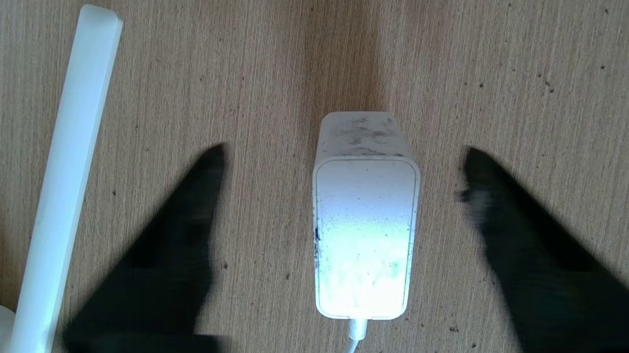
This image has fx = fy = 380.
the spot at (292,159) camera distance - 6.7 inches
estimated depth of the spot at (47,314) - 7.0 inches
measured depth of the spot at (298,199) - 6.7 inches
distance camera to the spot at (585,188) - 6.2 inches
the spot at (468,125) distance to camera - 6.4 inches
